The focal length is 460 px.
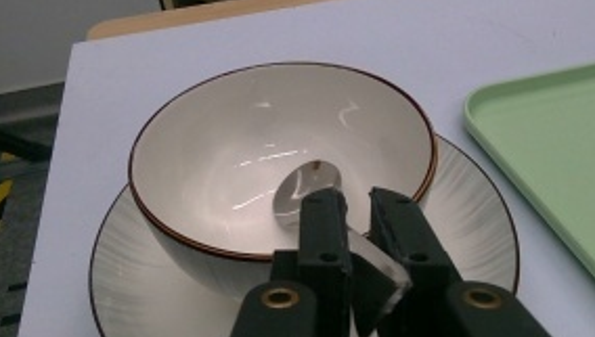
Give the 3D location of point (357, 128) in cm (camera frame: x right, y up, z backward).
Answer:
(2.7, 1.8, -20.9)

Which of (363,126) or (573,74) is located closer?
(363,126)

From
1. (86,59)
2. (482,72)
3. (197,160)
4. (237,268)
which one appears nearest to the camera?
(237,268)

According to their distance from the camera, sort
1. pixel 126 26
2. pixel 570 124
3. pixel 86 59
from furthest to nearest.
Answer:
pixel 126 26, pixel 86 59, pixel 570 124

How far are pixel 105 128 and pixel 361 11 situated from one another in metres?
0.247

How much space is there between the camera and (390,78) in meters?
0.337

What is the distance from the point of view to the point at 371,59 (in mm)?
357

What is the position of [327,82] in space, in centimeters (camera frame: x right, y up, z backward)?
(1.4, 3.9, -21.2)

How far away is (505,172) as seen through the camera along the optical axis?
24.6cm

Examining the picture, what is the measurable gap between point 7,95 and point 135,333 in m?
1.462

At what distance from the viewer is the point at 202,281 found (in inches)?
6.38

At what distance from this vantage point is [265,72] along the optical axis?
217 millimetres

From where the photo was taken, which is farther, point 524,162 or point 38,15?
point 38,15

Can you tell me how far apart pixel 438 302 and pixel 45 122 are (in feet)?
5.062

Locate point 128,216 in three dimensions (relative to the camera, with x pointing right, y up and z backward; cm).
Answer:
(-7.9, -2.3, -21.5)

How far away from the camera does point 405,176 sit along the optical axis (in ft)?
0.603

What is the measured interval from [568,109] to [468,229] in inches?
5.79

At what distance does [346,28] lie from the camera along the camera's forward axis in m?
0.399

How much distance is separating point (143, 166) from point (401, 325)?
0.431 ft

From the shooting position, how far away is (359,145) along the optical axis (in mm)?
209

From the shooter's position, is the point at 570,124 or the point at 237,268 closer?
the point at 237,268

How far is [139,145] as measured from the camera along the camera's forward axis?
0.181 meters

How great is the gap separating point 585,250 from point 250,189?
0.156m
